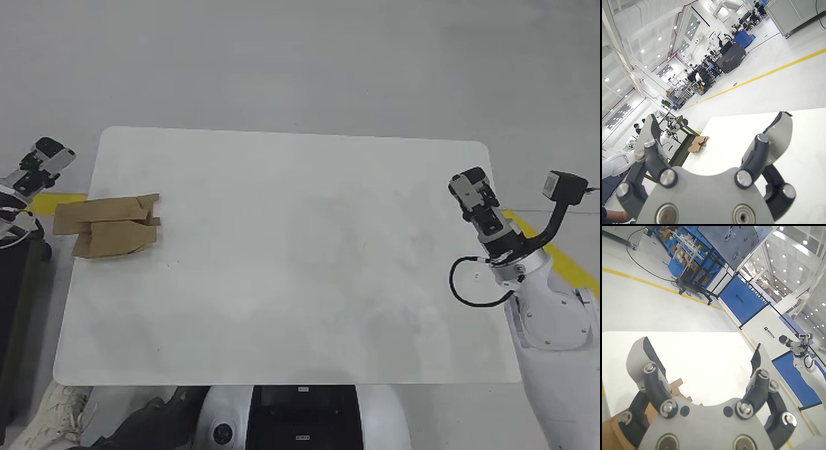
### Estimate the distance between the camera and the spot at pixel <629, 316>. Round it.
98 centimeters

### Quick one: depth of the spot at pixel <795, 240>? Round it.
423 centimeters

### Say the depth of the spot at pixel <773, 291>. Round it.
624 centimeters

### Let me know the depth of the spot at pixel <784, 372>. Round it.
293 centimeters

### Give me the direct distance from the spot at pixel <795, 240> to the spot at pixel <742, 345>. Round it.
643 centimeters

